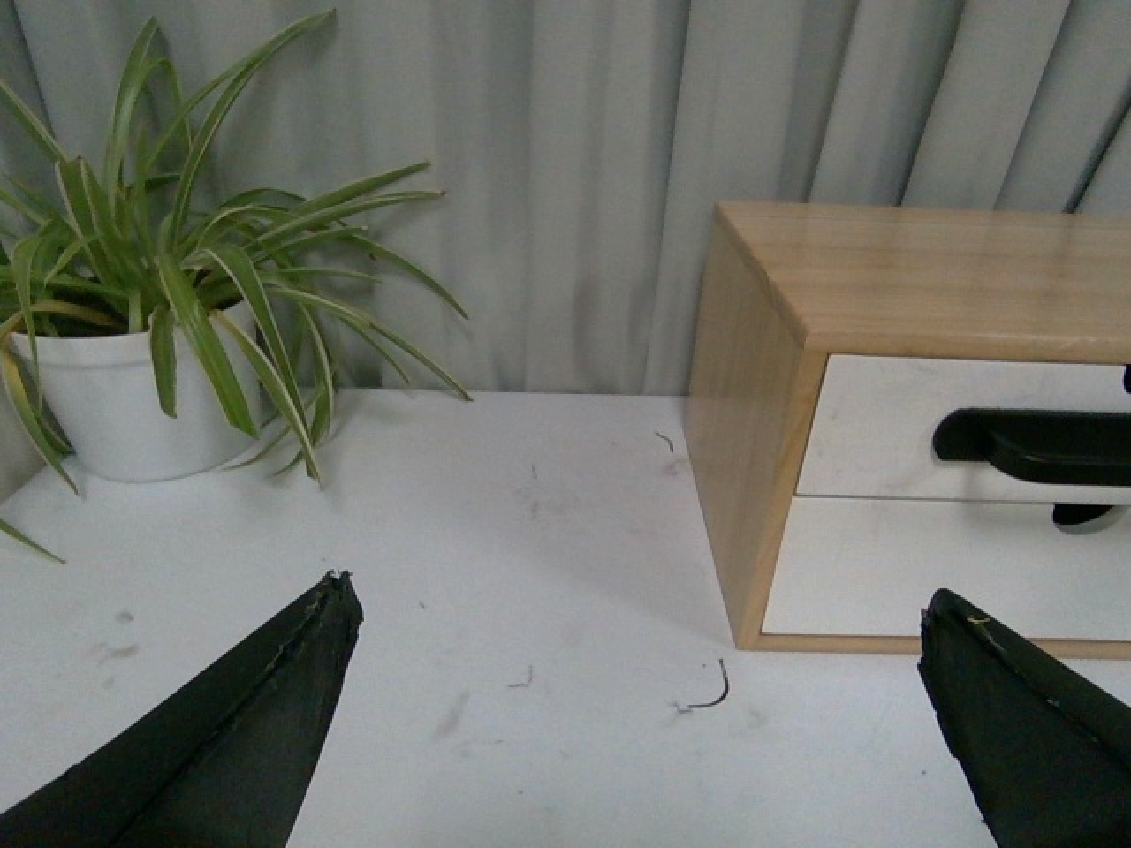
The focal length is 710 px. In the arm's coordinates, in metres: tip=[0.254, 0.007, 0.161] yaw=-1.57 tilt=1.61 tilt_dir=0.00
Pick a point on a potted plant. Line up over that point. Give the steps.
Potted plant: at (161, 338)
Where the gripper would land: below the image
Gap right in the image ≈ -0.245 m
Gap up in the image ≈ 0.318 m
Image right, in the arm's axes = (cos(yaw), sin(yaw)) = (cos(-1.57), sin(-1.57)) = (0.001, -1.000)
Image up, in the arm's axes = (-sin(yaw), cos(yaw)) = (1.000, 0.001)
Move = gap right · image right + gap up · image up = -0.245 · (0.001, -1.000) + 0.318 · (1.000, 0.001) = (0.318, 0.245) m
New position = tip + move = (0.254, 0.007) + (0.318, 0.245) = (0.572, 0.252) m
Distance to move = √(0.318² + 0.245²) = 0.401 m
Already lined up (within 0.02 m)? 0.401 ≥ 0.02, so no
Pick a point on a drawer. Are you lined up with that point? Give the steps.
Drawer: at (884, 416)
Where the gripper would land: below the image
Gap right in the image ≈ 0.148 m
Gap up in the image ≈ 0.220 m
Image right, in the arm's axes = (cos(yaw), sin(yaw)) = (cos(-1.57), sin(-1.57)) = (0.001, -1.000)
Image up, in the arm's axes = (-sin(yaw), cos(yaw)) = (1.000, 0.001)
Move = gap right · image right + gap up · image up = 0.148 · (0.001, -1.000) + 0.220 · (1.000, 0.001) = (0.220, -0.148) m
New position = tip + move = (0.254, 0.007) + (0.220, -0.148) = (0.474, -0.141) m
Distance to move = √(0.220² + (-0.148)²) = 0.265 m
Lined up (within 0.02 m)? 0.265 ≥ 0.02, so no
